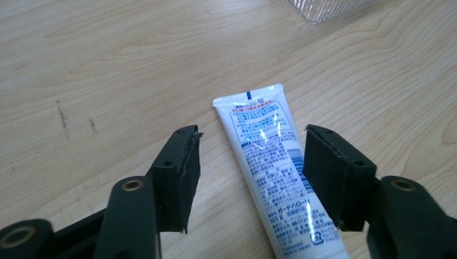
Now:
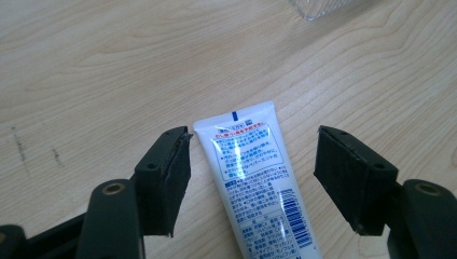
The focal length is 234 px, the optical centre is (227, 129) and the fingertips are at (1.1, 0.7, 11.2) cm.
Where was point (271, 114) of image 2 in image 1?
[280, 95]
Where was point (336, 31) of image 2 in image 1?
[336, 33]
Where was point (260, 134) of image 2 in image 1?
[271, 108]
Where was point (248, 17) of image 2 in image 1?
[260, 21]
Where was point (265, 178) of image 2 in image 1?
[276, 139]
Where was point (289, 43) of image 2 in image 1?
[295, 41]
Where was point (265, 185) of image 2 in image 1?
[276, 144]
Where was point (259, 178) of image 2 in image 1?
[271, 140]
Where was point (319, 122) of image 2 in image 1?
[322, 104]
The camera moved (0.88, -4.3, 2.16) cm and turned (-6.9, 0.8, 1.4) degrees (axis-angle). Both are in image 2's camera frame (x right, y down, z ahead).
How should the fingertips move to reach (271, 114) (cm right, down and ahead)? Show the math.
Match in image 1: (280, 95)
Lens distortion: small
Without the rotation = (280, 95) rotated by (6.9, -0.8, -1.4) degrees = (277, 64)
Disparity in y = 64 − 114 = -50 px
Pixels from centre = 64 − 129 = -65 px
Depth = (focal length × move down − pixels from centre × move ahead) / disparity = (234 × (-4.3) − (-65) × 2.16) / (-50) = (-1006.2 − (-140.4)) / (-50) = -865.8 / (-50) = 17.3 cm
Right of the camera = (x − centre x) × depth / focal length = (271 − 227) × 17.3 / 234 = 3.3 cm
Down from the camera = (y − centre y) × depth / focal length = (114 − 129) × 17.3 / 234 = -1.1 cm
Offset = (right, down, depth) − fingertips = (3.3, -1.1, 17.3) − (1.1, 0.7, 11.2) = (2.2, -1.8, 6.1) cm
Between the fingers? no
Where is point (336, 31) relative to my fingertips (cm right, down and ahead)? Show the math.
Match in image 1: (336, 33)
Lens distortion: small
Without the rotation = (336, 33) rotated by (6.9, -0.8, -1.4) degrees = (336, -4)
Disparity in y = -4 − 31 = -35 px
Pixels from centre = -4 − 129 = -133 px
Depth = (focal length × move down − pixels from centre × move ahead) / disparity = (234 × (-4.3) − (-133) × 2.16) / (-35) = (-1006.2 − (-287.28)) / (-35) = -718.92 / (-35) = 20.5 cm
Right of the camera ≈ 9.7 cm
Down from the camera ≈ -8.6 cm
Offset = (right, down, depth) − fingertips = (9.7, -8.6, 20.5) − (1.1, 0.7, 11.2) = (8.6, -9.3, 9.3) cm
Between the fingers? no
